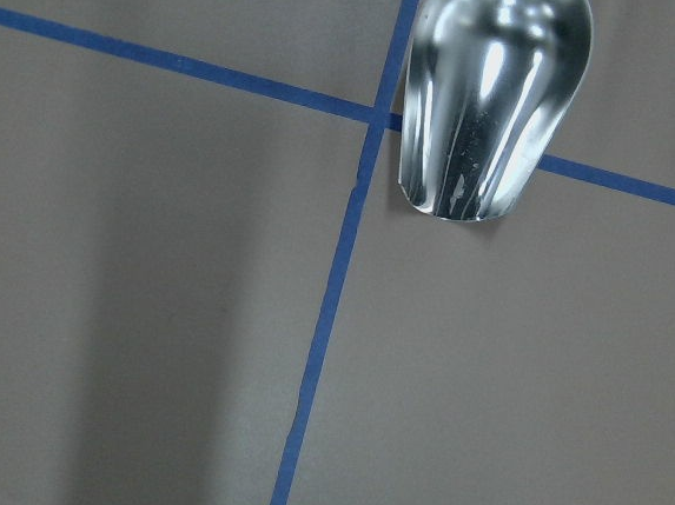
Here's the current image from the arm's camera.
Distance of the metal scoop near (489, 99) from the lens?
Maybe 307 millimeters.
At what distance from the camera does the spot at (114, 154) appear?
The camera is 327 millimeters from the spot at (114, 154).
Measure how far the spot at (114, 154) and the metal scoop near (489, 99) are from each other.
My estimate is 221 millimeters.
How far is the spot at (157, 154) located from the spot at (589, 239)?
My estimate is 271 millimeters.
